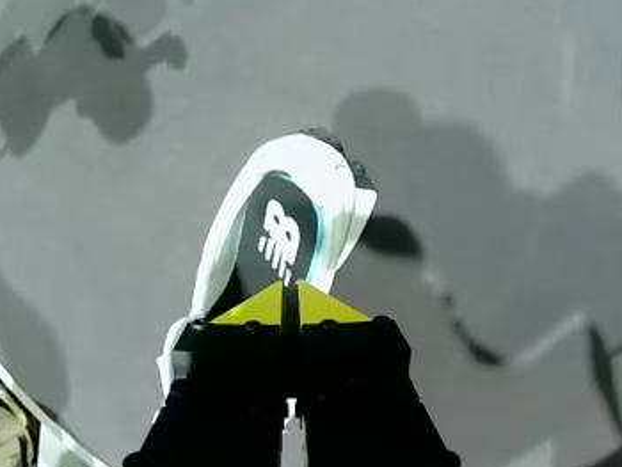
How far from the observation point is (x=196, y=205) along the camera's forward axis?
1.076 feet

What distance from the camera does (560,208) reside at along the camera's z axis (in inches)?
10.79

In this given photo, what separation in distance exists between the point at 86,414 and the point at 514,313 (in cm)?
47.7

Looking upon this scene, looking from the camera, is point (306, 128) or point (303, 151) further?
point (306, 128)

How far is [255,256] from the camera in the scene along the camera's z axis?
25.2cm

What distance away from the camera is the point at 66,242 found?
35.9cm

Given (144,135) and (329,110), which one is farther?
(144,135)

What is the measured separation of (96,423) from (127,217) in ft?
0.892

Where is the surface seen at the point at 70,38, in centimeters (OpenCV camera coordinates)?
(-30.3, -22.7, 35.2)

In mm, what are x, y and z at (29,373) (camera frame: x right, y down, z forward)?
(-373, 222, 389)

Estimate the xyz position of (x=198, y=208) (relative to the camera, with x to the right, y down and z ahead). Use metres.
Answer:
(-0.101, -0.020, 0.328)

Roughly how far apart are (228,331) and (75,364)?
1.330ft

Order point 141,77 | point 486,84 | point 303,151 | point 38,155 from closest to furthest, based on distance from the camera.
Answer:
point 303,151
point 486,84
point 141,77
point 38,155

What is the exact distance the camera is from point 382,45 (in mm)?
292

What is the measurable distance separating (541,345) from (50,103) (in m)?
0.583

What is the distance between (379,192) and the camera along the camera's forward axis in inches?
11.83

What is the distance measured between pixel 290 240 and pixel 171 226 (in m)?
0.150

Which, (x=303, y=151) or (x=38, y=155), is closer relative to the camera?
(x=303, y=151)

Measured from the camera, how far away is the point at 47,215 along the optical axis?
36.4 centimetres

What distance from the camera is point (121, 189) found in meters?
0.342

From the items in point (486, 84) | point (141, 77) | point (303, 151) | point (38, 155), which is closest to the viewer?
point (303, 151)

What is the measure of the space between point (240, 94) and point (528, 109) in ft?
0.846

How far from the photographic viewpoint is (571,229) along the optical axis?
0.896ft
